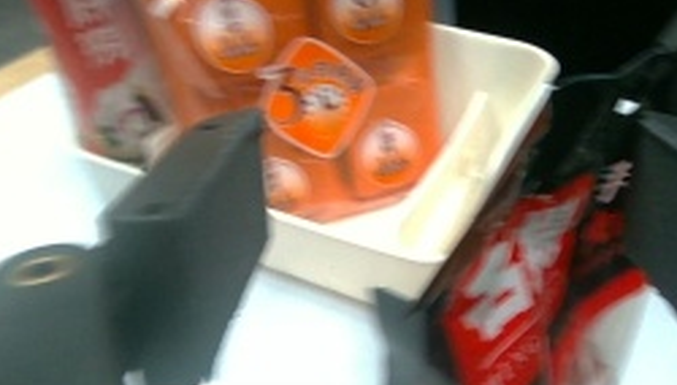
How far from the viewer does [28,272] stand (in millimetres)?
74

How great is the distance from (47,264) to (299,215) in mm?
239

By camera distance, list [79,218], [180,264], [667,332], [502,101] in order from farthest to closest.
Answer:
[79,218] > [502,101] > [667,332] > [180,264]

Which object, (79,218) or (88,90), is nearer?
(88,90)

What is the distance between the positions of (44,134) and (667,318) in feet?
1.33

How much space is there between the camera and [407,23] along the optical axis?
30.5cm

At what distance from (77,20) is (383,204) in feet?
0.58

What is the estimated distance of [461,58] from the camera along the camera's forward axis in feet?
1.09

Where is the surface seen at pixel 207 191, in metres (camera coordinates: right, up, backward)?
(-0.017, 0.000, -0.082)

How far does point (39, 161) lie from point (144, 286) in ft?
1.20

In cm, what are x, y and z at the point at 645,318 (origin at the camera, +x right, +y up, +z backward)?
(15.3, -6.3, -27.7)

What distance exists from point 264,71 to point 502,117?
138mm

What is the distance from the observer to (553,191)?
0.344 ft

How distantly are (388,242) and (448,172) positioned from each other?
76 mm

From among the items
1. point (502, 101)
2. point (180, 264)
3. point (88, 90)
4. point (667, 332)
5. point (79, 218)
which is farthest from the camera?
point (79, 218)

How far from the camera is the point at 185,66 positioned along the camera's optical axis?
0.28 metres

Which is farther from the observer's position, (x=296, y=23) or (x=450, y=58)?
(x=450, y=58)

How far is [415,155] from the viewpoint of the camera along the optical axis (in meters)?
0.33

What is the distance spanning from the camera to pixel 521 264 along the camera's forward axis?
4.29 inches

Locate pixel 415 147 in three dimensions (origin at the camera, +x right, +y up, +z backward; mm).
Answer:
(44, 25, -330)

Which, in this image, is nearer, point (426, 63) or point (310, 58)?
point (310, 58)

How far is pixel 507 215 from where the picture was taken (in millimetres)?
107

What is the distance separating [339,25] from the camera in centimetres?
29.2
